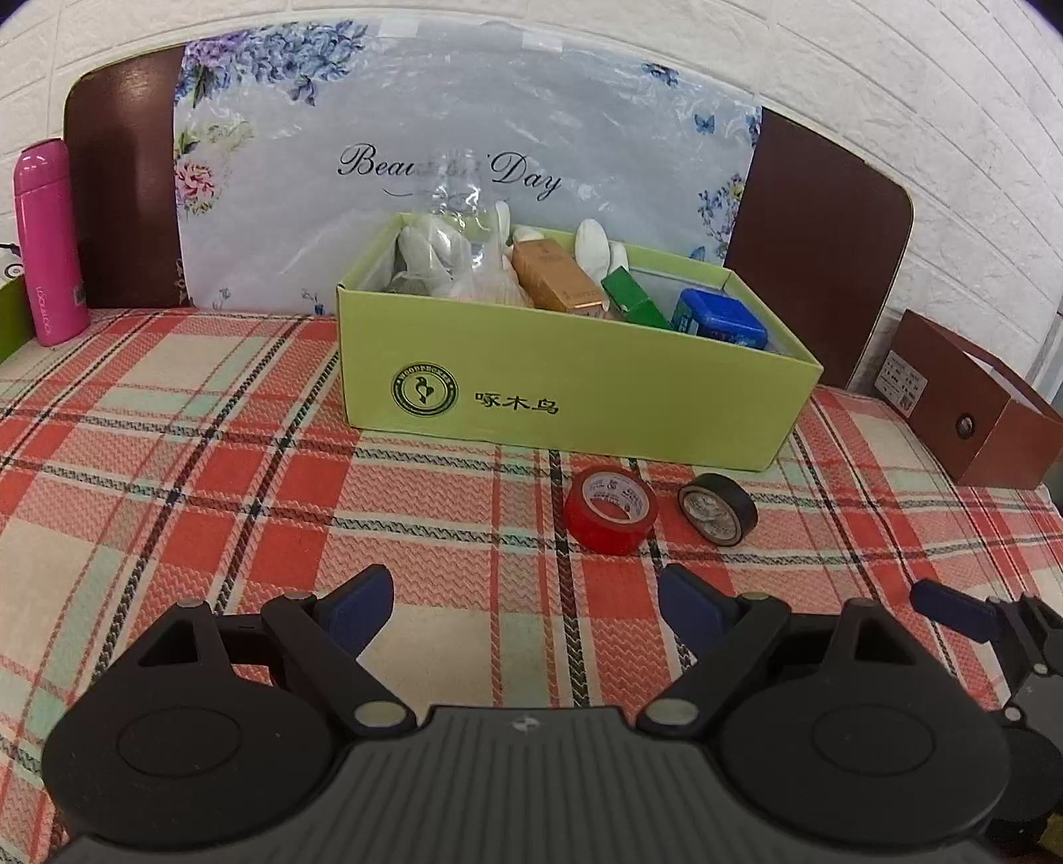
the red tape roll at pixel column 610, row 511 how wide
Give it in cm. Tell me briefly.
About 4.5 centimetres across.
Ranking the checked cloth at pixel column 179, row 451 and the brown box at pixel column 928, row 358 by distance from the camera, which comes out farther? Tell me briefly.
The brown box.
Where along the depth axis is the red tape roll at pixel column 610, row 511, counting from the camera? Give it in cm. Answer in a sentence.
The camera is 23.9 centimetres from the red tape roll at pixel column 610, row 511.
